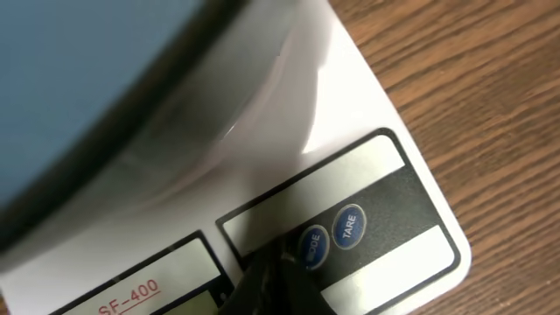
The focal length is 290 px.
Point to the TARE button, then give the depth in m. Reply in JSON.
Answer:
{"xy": [349, 225], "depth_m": 0.098}

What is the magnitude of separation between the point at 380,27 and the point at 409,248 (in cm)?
9.2

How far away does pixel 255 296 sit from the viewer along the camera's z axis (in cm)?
6.1

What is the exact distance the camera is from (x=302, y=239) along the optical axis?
98mm

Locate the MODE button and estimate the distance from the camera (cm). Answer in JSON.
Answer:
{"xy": [312, 247], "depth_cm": 9.8}

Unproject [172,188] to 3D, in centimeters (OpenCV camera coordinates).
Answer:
(-3.7, 1.0, 9.8)

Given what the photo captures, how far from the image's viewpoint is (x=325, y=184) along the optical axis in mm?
98

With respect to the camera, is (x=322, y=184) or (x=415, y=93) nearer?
(x=322, y=184)

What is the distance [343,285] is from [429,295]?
0.101 feet

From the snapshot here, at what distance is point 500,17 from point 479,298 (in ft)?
0.385

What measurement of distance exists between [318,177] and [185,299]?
0.207ft

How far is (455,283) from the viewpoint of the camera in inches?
3.90

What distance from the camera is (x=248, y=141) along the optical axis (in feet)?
0.322

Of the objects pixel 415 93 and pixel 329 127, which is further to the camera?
pixel 415 93

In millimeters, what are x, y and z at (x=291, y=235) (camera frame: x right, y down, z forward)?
(4, 27, 98)

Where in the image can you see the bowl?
(79, 79)

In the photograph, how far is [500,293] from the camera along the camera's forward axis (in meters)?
0.111

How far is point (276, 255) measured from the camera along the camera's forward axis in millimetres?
97

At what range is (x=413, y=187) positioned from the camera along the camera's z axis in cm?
9.8
